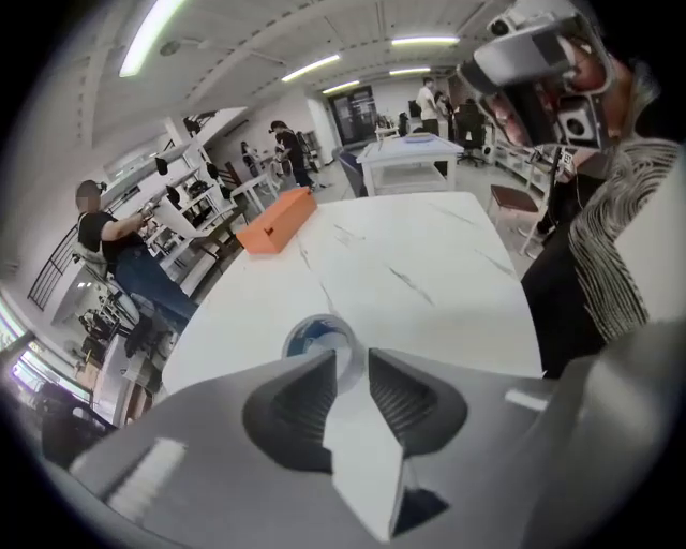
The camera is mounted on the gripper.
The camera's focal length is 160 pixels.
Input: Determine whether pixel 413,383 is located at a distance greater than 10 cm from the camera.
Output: nope
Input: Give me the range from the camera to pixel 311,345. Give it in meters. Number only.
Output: 0.211
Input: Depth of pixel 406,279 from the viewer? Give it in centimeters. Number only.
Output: 25.1
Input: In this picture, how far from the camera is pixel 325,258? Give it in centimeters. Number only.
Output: 34.1
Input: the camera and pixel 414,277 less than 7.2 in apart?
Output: nope
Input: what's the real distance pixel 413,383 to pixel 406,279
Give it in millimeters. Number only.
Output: 204
